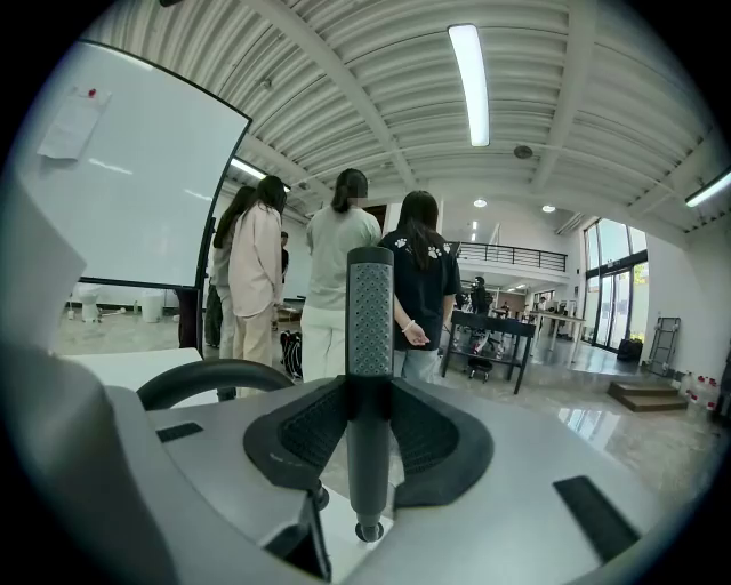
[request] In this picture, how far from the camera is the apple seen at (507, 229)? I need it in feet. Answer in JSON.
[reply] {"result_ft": null}
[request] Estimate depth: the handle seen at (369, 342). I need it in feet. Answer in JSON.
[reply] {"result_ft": 0.3}
